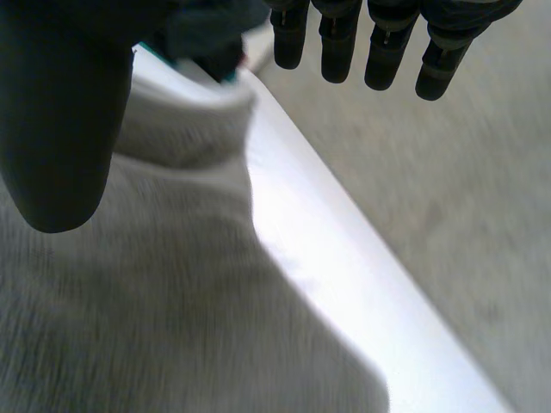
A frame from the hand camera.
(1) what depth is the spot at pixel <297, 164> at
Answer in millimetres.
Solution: Approximately 601 millimetres.
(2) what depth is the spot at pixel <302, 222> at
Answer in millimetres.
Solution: Approximately 436 millimetres.
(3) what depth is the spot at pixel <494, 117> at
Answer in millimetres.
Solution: Approximately 581 millimetres.
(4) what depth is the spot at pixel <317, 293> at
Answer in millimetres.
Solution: Approximately 338 millimetres.
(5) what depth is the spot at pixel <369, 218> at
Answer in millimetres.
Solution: Approximately 695 millimetres.
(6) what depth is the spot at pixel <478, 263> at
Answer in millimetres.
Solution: Approximately 571 millimetres.
